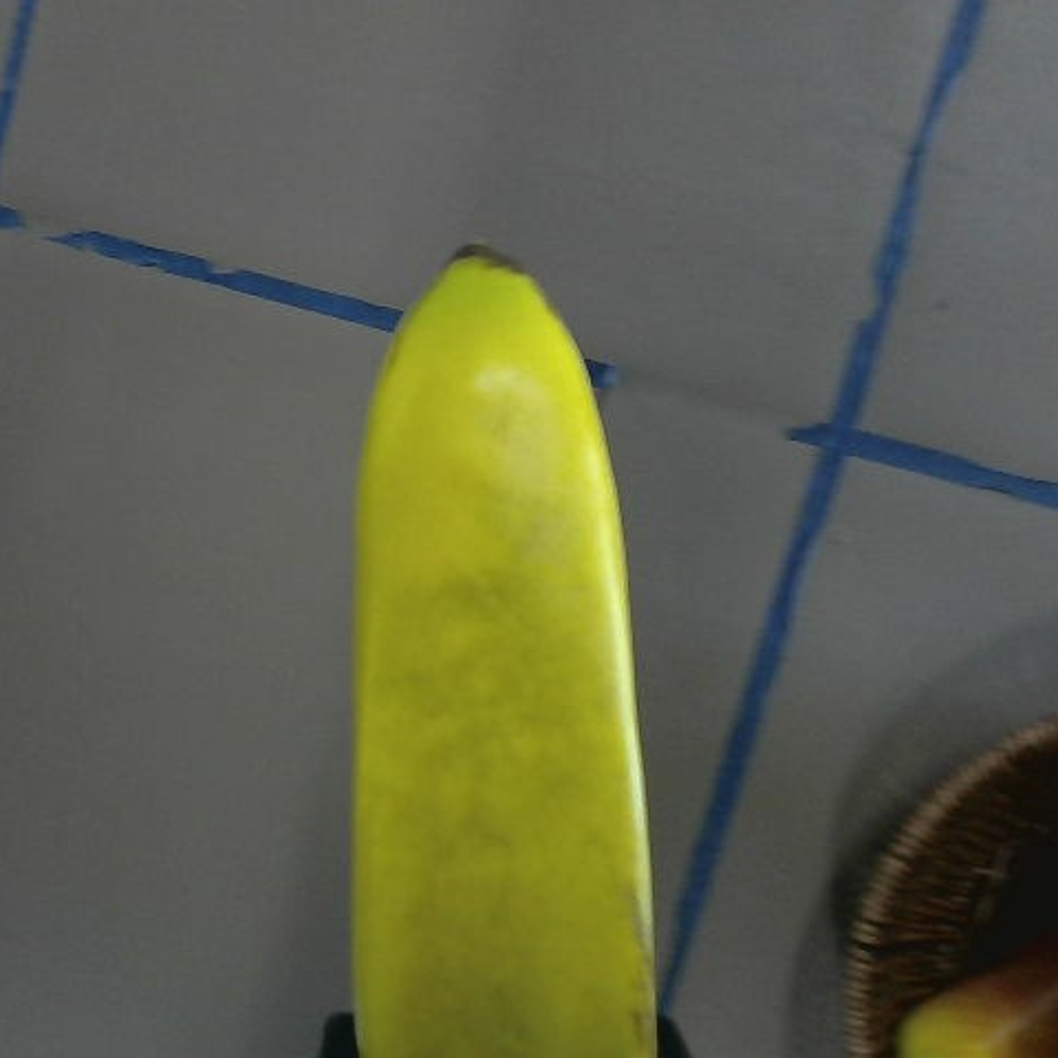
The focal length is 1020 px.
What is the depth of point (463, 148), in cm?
42.6
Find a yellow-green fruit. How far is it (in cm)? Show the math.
Pixel: (503, 926)
Endpoints: (358, 658), (629, 650)
Apparent span = √((629 − 358)² + (658 − 650)²) = 271 px
Actual span ≈ 3.3 cm
Distance from the camera = focal length × actual span ÷ apparent span = 1020 × 3.3 ÷ 271 = 12.4 cm
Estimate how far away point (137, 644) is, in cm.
46.1
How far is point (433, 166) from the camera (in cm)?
42.9
